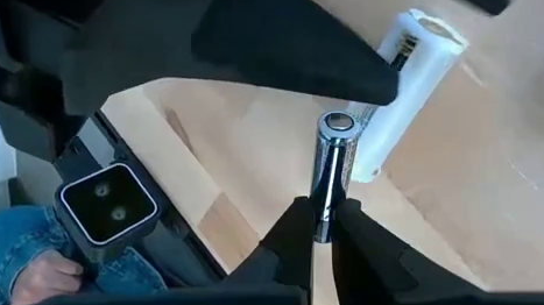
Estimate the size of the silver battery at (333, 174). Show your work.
Actual span ≈ 3.2 cm
Opposite edges: (326, 241), (341, 112)
Apparent span = √((341 − 326)² + (241 − 112)²) = 130 px
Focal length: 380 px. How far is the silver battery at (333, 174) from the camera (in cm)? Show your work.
Depth = focal length × actual span ÷ apparent span = 380 × 3.2 ÷ 130 = 9.4 cm
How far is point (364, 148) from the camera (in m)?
0.119
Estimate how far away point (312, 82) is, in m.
0.094
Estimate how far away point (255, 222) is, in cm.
20.0
